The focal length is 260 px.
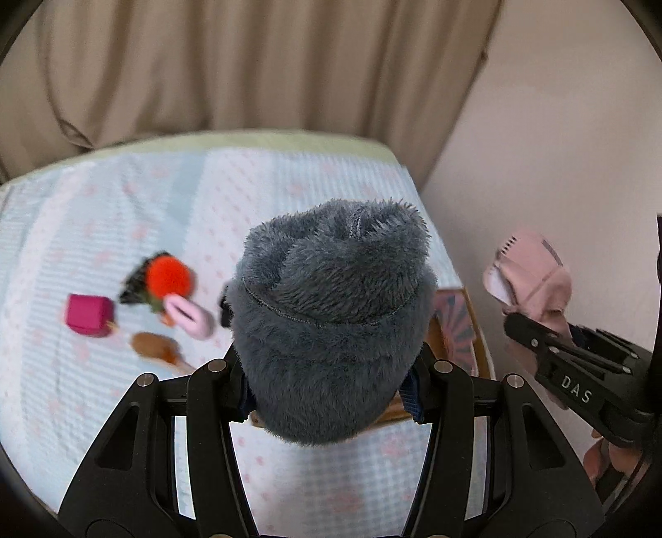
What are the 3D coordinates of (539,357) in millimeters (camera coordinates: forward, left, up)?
(129, -151, -73)

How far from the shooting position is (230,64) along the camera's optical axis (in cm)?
49.2

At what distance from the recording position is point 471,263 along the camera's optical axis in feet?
2.173

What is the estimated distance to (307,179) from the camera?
627 mm

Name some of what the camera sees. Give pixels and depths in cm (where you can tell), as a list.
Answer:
- magenta pouch (89, 314)
- pink cloth (530, 273)
- orange pompom (169, 275): 35.0 cm
- pale blue bedspread (124, 214): 43.8 cm
- fluffy grey sock (331, 323): 6.1 cm

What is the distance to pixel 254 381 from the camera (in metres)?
0.068

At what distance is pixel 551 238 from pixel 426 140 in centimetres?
46.8

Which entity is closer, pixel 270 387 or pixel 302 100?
pixel 270 387

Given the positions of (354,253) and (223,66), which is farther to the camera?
(223,66)

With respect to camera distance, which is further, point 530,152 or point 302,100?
point 302,100

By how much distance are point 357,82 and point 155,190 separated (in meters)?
0.606

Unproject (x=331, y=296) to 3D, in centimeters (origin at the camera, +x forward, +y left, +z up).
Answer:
(6.0, 0.0, -0.9)

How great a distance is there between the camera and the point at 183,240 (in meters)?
0.441

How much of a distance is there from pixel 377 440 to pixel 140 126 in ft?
3.037

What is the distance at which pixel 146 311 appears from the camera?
34.4 centimetres

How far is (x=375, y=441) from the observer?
0.302 m

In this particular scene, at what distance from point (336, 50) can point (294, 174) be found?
1.198ft

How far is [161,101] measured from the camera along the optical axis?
48.6 cm
